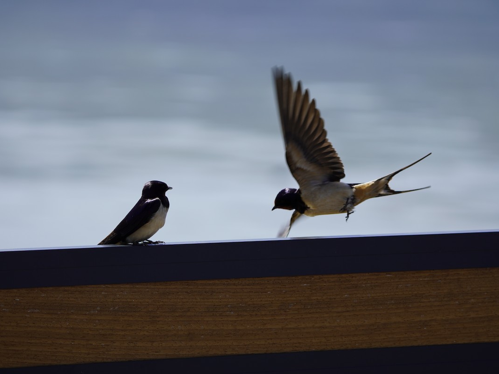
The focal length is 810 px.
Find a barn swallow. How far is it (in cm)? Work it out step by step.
Location: (317, 162)
Edge pixels: (273, 69), (348, 217)
Apparent span = sqrt((348 - 273)**2 + (217 - 69)**2) = 166 px
Real span ~ 17.5 cm
Depth = focal length * real span / apparent span = 810 * 17.5 / 166 = 85.4 cm
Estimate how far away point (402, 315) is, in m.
0.74
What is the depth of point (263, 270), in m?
0.72
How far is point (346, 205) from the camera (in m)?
0.87
